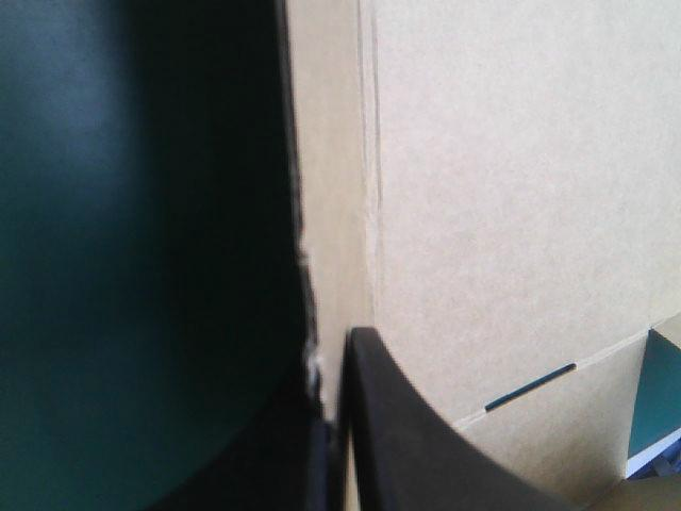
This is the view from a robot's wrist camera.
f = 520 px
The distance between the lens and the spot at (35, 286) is 135 mm.
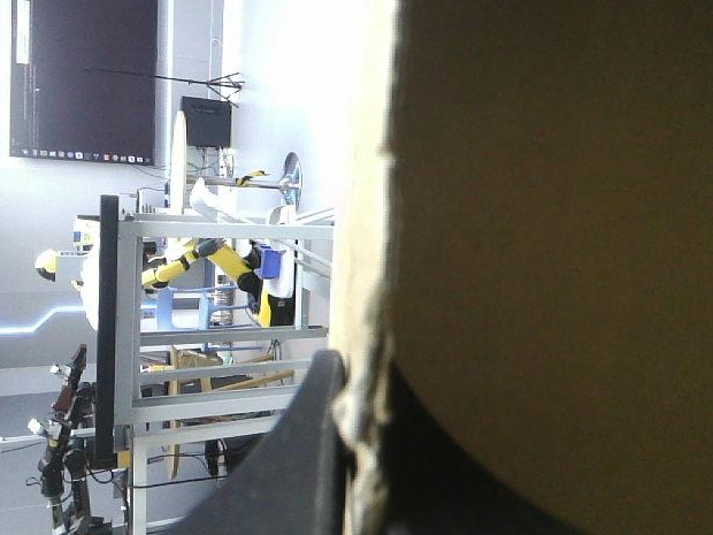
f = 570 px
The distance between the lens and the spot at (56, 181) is 4997 mm.
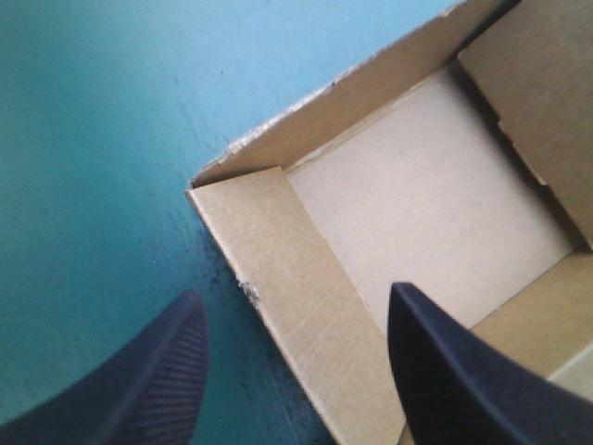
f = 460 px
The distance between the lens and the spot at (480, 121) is 383 mm.
